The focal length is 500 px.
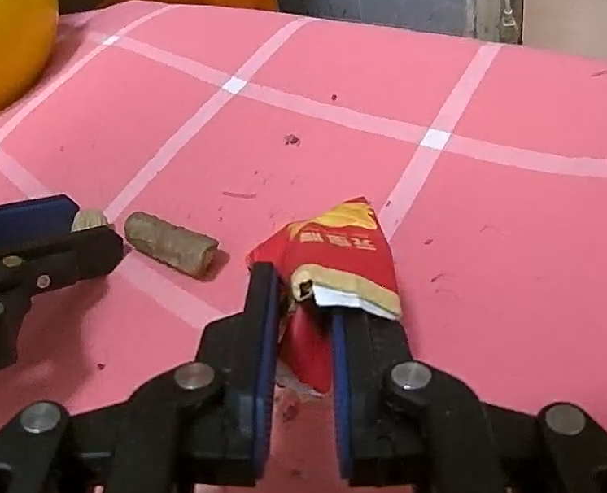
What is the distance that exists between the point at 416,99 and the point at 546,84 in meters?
0.059

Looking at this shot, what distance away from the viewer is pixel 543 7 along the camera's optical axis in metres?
1.049

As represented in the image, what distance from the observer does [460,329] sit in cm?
13.8

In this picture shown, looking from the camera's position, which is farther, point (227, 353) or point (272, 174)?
point (272, 174)

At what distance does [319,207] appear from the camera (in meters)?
0.181

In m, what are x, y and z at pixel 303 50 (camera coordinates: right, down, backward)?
(0.000, -0.099, -0.240)

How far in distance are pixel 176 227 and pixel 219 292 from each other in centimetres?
2.9

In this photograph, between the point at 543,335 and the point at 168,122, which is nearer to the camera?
the point at 543,335

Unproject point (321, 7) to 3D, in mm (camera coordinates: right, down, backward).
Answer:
(27, -345, -669)

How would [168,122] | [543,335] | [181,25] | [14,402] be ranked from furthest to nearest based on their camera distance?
[181,25] > [168,122] > [14,402] > [543,335]

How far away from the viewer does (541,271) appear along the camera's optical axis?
139mm

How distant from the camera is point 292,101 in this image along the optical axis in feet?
0.719

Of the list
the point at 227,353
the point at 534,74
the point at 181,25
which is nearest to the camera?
the point at 227,353

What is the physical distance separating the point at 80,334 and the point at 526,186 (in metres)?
0.164

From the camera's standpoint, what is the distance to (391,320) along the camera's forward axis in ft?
0.326

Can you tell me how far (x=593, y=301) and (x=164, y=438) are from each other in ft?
0.382

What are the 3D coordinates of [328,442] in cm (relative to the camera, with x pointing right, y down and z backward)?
(0.7, 5.3, -12.7)

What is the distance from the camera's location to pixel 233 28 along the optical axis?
26.1 centimetres

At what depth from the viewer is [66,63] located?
27.4 centimetres

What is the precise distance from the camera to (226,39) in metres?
0.255

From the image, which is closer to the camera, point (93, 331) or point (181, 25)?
point (93, 331)

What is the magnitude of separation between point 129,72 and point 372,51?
0.132m

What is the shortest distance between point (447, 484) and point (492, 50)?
8.17 inches
